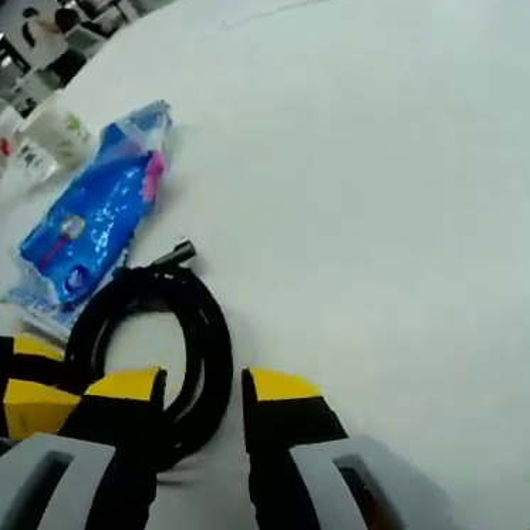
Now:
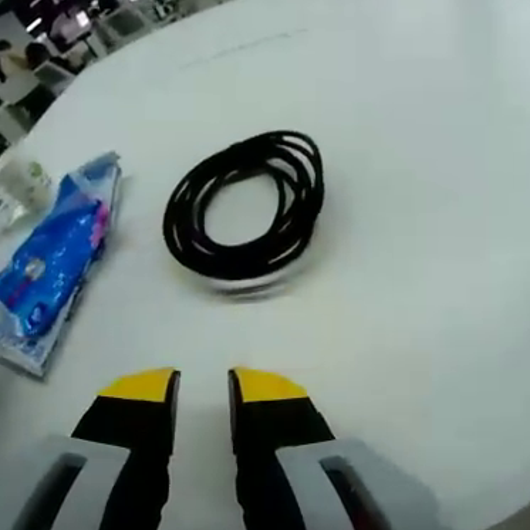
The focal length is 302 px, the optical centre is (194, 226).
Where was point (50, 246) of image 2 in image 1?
[90, 201]
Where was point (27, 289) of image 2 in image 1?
[64, 249]
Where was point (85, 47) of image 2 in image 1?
[117, 12]
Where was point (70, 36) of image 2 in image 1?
[100, 2]
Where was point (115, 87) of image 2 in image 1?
[155, 43]
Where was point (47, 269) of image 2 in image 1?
[87, 227]
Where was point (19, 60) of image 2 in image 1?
[48, 25]
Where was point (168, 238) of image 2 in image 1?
moved
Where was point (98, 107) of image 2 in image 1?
[138, 63]
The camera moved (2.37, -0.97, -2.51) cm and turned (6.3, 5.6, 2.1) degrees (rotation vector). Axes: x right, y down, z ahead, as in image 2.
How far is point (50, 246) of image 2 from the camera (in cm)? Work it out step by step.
Match in image 1: (90, 201)
Lens distortion: too large to triangulate
Depth ~ 24.5 cm
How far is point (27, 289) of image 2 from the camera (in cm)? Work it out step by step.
Match in image 1: (64, 249)
Lens distortion: too large to triangulate
Depth ~ 22.8 cm
